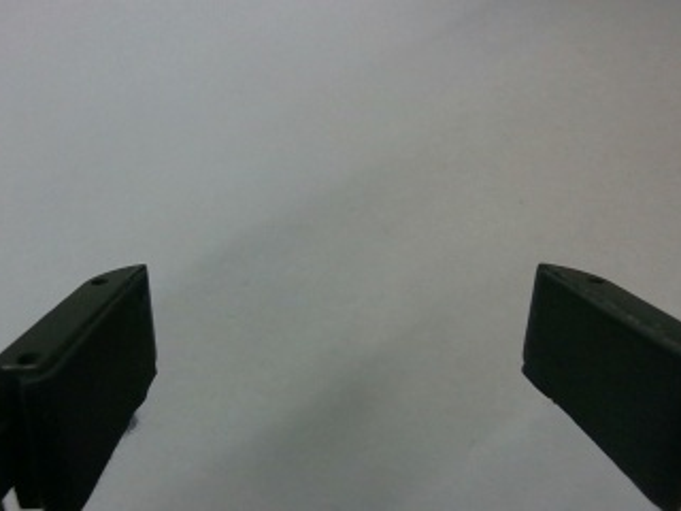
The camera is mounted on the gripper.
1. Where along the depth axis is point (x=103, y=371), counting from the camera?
7.4 cm
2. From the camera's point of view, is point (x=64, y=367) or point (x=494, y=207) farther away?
Point (x=494, y=207)
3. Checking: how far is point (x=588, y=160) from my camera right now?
19.4 cm
